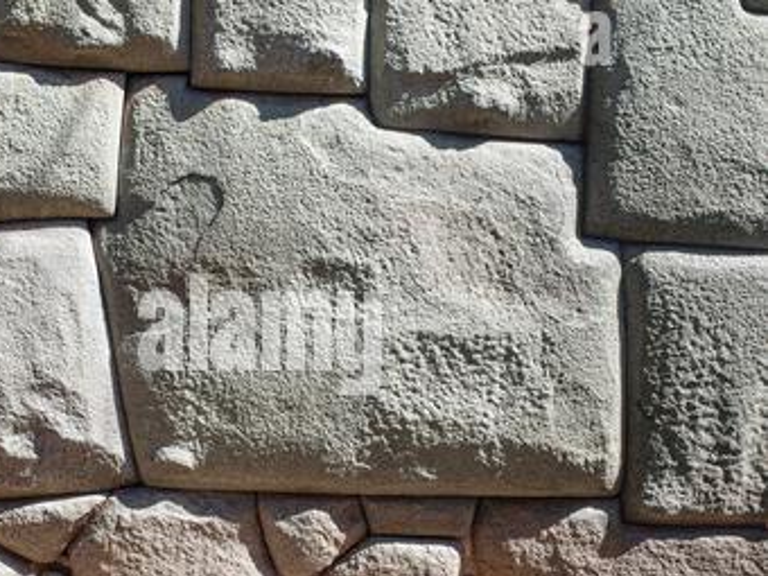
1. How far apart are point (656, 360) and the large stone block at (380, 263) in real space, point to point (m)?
~0.799 meters
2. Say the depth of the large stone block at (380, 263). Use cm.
Its depth is about 357.8 centimeters.
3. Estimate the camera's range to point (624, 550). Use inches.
145.0 inches or so.
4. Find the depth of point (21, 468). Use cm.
Roughly 365.3 centimeters.
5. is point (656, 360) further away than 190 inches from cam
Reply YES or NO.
NO
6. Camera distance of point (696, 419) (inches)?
Roughly 142.3 inches.
